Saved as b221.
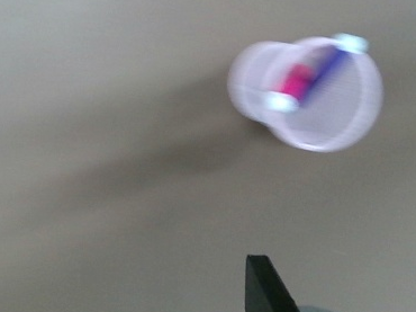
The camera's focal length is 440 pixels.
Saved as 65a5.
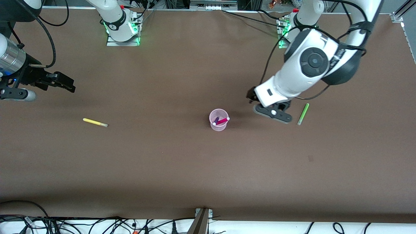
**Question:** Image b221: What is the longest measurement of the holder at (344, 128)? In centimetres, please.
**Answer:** 15.9 centimetres

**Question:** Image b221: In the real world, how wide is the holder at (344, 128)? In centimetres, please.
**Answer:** 8.9 centimetres

